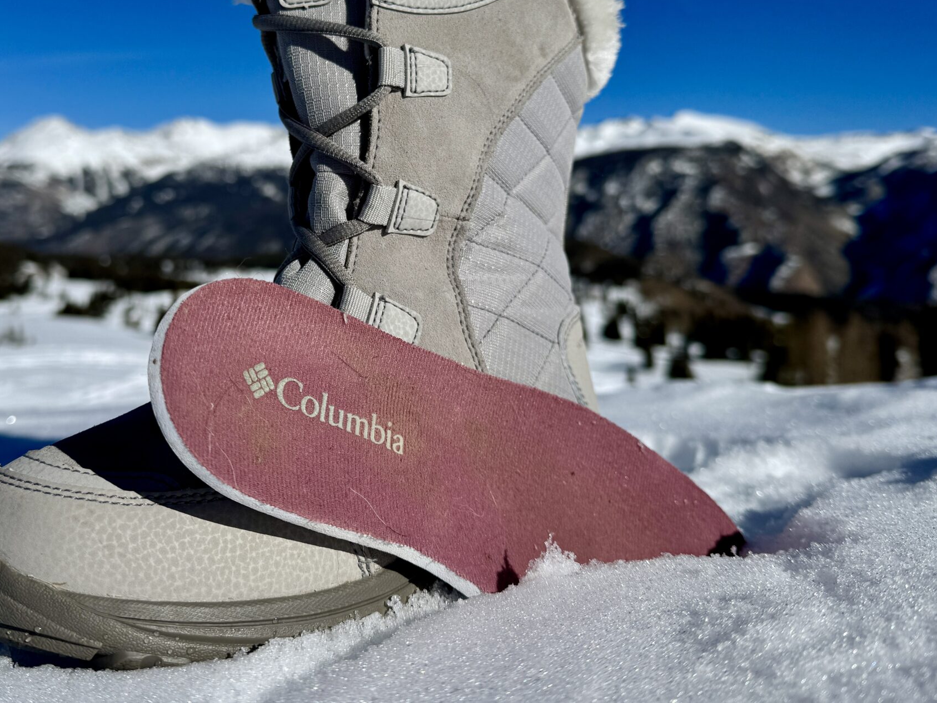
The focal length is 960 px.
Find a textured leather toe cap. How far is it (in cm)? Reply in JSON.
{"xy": [146, 526], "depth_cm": 33.2}
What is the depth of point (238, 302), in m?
0.359
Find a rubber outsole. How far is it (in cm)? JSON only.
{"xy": [141, 619], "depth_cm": 32.3}
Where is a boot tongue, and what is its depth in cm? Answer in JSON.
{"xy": [315, 54], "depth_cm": 42.3}
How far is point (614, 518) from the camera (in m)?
0.399
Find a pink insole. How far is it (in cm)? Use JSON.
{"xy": [407, 442], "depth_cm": 36.5}
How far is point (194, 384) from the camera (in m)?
0.340
